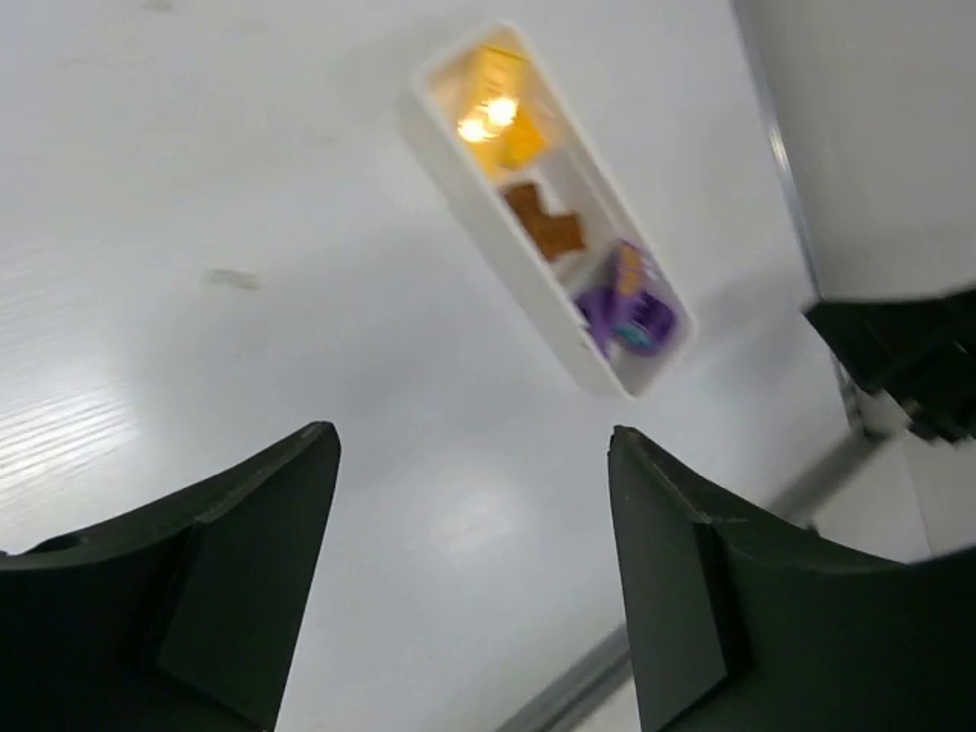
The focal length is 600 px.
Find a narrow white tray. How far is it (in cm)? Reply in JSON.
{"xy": [574, 182], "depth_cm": 46.5}
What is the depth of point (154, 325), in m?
0.352
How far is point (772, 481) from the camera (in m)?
0.621
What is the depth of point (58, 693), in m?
0.061
